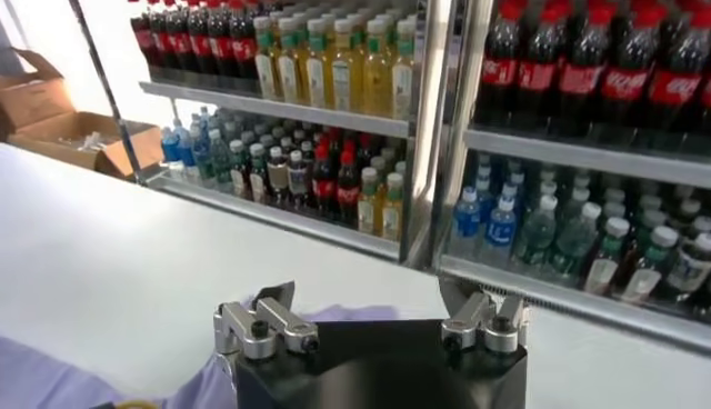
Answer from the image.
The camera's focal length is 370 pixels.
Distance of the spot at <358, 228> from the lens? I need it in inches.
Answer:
40.8 inches
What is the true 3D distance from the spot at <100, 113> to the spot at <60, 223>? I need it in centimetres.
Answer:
247.2 centimetres
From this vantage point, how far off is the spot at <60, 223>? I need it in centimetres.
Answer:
40.2 centimetres
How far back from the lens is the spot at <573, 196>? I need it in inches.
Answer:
31.5 inches
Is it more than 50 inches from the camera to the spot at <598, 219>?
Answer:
no
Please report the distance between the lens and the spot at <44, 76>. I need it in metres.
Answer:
2.288 metres
